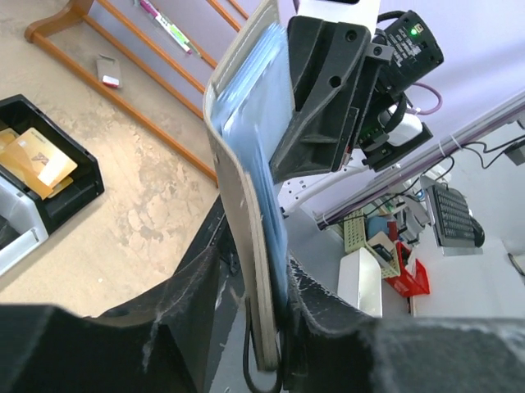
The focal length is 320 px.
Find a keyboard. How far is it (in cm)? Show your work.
Pixel: (453, 225)
Opposite edges: (445, 187), (457, 247)
Apparent size = sqrt((457 - 445)^2 + (247 - 187)^2) = 61 px
Real size: about 15.6 cm
Depth = focal length * real size / apparent size = 320 * 15.6 / 61 = 81.8 cm
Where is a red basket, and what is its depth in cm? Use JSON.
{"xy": [408, 286], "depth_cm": 309.0}
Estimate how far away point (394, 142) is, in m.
0.531
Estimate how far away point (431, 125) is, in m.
0.792
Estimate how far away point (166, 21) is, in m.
0.694
